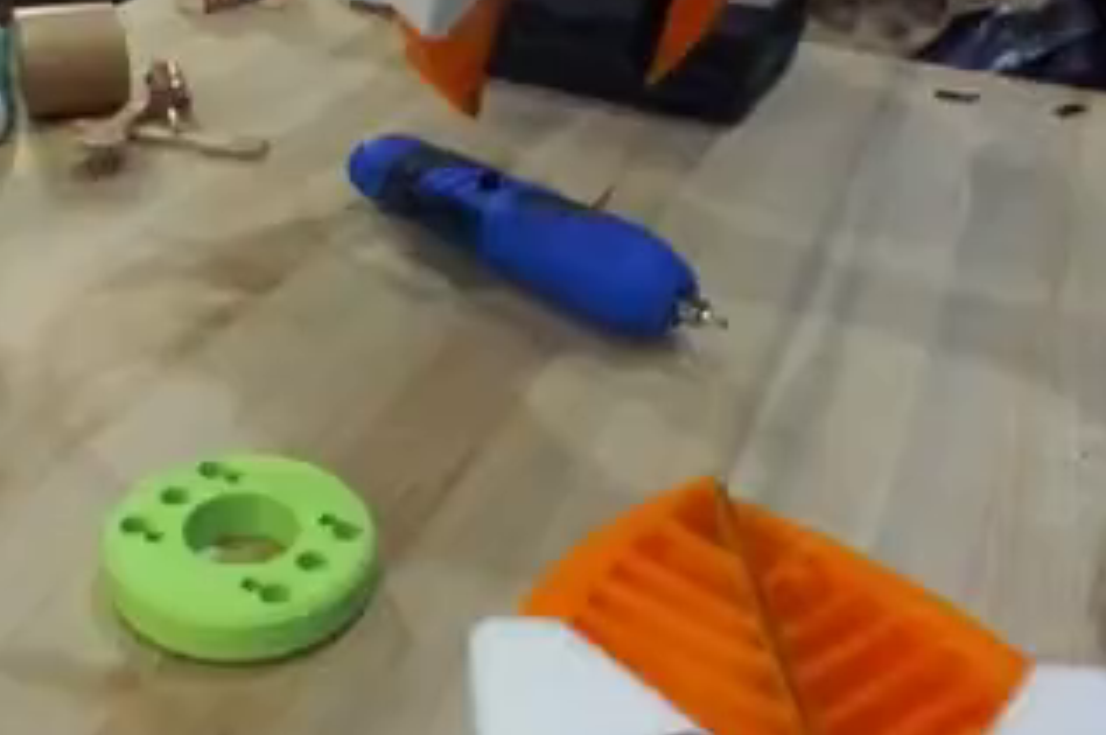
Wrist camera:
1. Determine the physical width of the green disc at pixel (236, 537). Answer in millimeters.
85 mm
